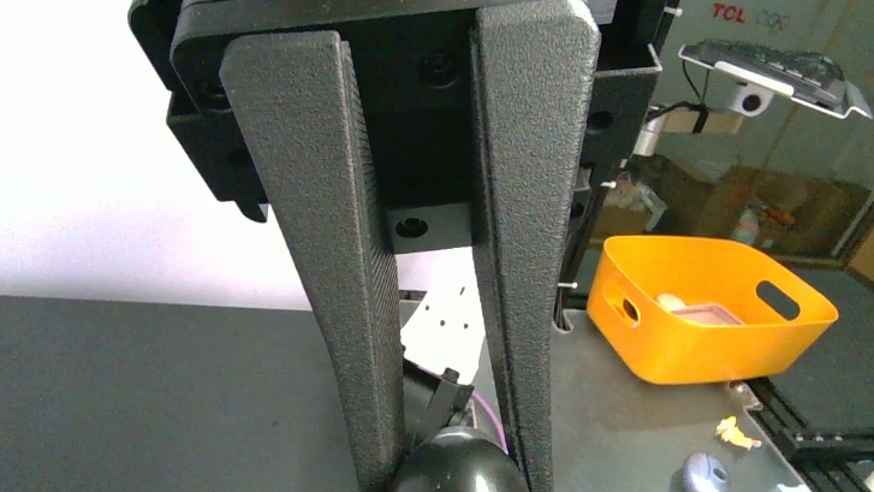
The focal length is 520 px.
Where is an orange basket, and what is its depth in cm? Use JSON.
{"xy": [712, 271], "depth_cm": 85.4}
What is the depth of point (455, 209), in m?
0.124
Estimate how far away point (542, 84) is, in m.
0.079
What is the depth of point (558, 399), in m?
0.634
